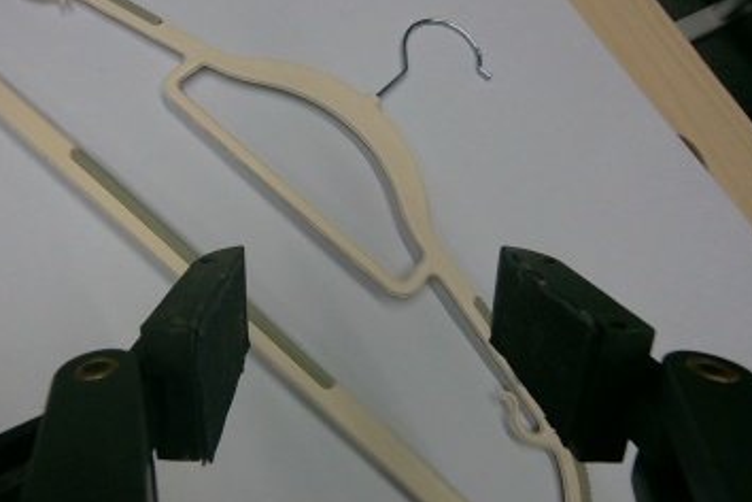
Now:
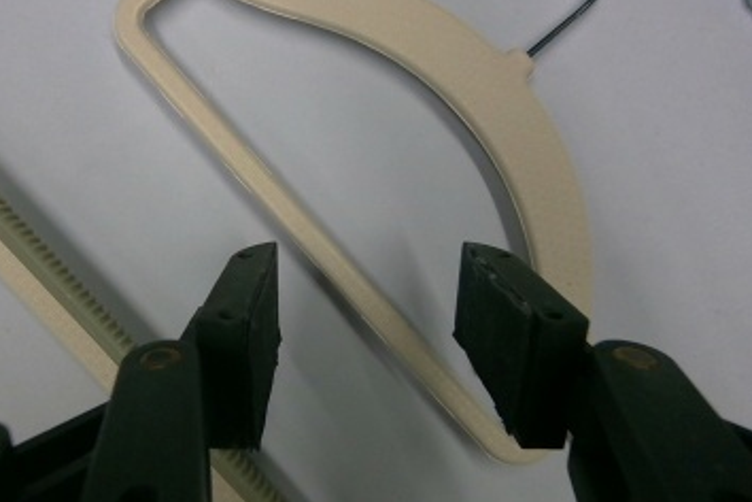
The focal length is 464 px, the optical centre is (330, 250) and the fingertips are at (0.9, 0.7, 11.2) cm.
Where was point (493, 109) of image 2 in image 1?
[364, 122]
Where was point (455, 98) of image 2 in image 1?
[347, 119]
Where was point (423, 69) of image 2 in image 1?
[327, 105]
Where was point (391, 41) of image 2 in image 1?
[307, 90]
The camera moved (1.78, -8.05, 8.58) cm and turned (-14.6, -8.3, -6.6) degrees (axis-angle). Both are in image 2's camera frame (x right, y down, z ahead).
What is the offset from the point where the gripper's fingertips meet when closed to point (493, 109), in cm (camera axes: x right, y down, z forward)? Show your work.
In image 1: (364, 122)
Lens distortion: small
With the camera's turn undone = (364, 122) rotated by (14.6, 8.3, 6.6) degrees = (465, -14)
Shift in y = -14 - 109 = -123 px
Pixels from centre = -14 - 250 = -264 px
Depth = (focal length * move down - pixels from centre * move ahead) / shift = (464 * (-8.05) - (-264) * 8.58) / (-123) = (-3735.2 - (-2265.12)) / (-123) = -1470.08 / (-123) = 12.0 cm
Right of the camera = (x - centre x) * depth / focal length = (493 - 330) * 12.0 / 464 = 4.2 cm
Down from the camera = (y - centre y) * depth / focal length = (109 - 250) * 12.0 / 464 = -3.6 cm
Offset = (right, down, depth) - fingertips = (4.2, -3.6, 12.0) - (0.9, 0.7, 11.2) = (3.3, -4.3, 0.8) cm
If I closed now, would that point be between the fingertips? no
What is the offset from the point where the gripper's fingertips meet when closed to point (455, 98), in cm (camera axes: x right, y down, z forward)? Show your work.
In image 1: (347, 119)
Lens distortion: small
With the camera's turn undone = (347, 119) rotated by (14.6, 8.3, 6.6) degrees = (446, -18)
Shift in y = -18 - 98 = -116 px
Pixels from centre = -18 - 250 = -268 px
Depth = (focal length * move down - pixels from centre * move ahead) / shift = (464 * (-8.05) - (-268) * 8.58) / (-116) = (-3735.2 - (-2299.44)) / (-116) = -1435.76 / (-116) = 12.4 cm
Right of the camera = (x - centre x) * depth / focal length = (455 - 330) * 12.4 / 464 = 3.3 cm
Down from the camera = (y - centre y) * depth / focal length = (98 - 250) * 12.4 / 464 = -4.1 cm
Offset = (right, down, depth) - fingertips = (3.3, -4.1, 12.4) - (0.9, 0.7, 11.2) = (2.4, -4.8, 1.2) cm
If I closed now, would that point be between the fingertips? no
